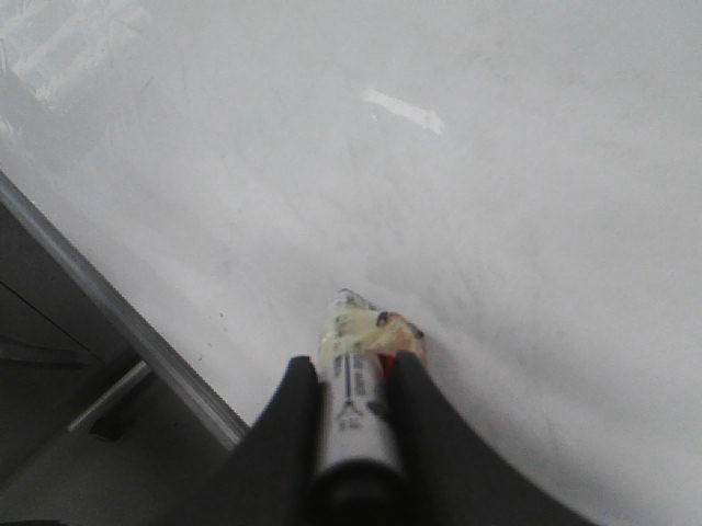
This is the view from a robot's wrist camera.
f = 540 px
Q: How much farther into the scene does point column 204, row 357 lie than point column 428, row 267? Report lengths in inches. Roughly is fine.
A: 3 inches
Q: How much farther into the scene does point column 145, row 490 lie than point column 177, row 95? Report lengths in inches. Roughly is fine.
A: 35 inches
Q: what is distance of point column 607, row 251 to the camera
Report lengths in inches. Roughly is fine.
A: 6 inches
Q: Tell me whether point column 608, row 273 is closer to the camera than point column 412, row 86.
A: yep
Q: How far off is point column 177, row 95 from point column 204, row 357? Report lengths in inches. Roughly is fine.
A: 5 inches
Q: Any idea how far point column 412, row 86 is from point column 145, row 490? Report lengths in inches. Roughly is fine.
A: 48 inches
